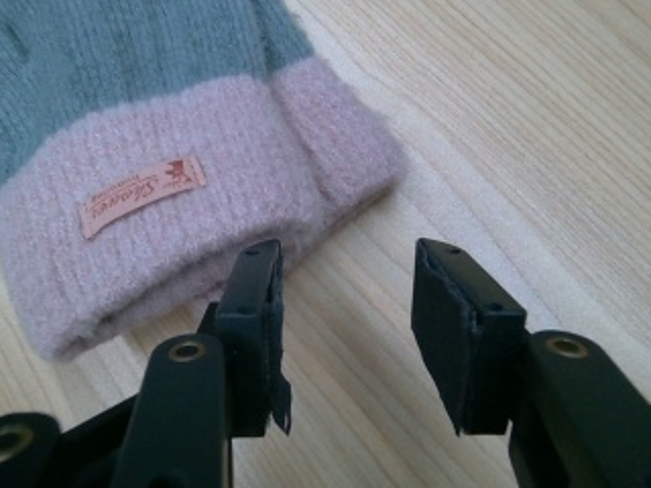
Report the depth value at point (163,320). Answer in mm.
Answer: 134 millimetres, roughly.
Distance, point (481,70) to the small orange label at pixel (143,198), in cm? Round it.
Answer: Best guess: 12 centimetres.
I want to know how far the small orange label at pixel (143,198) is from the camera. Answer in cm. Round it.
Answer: Roughly 11 centimetres.
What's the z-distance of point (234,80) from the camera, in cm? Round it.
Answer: Roughly 14 centimetres.
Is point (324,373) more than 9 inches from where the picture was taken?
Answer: No.
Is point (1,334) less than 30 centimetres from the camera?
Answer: Yes.
